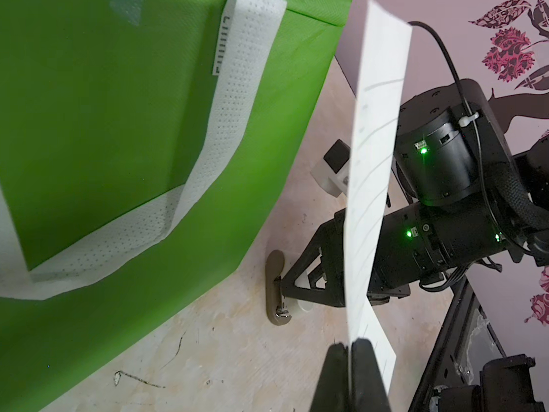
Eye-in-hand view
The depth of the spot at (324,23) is 17.7 cm.
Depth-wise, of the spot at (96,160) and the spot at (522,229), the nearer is the spot at (96,160).
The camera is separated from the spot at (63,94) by 11.3 cm.
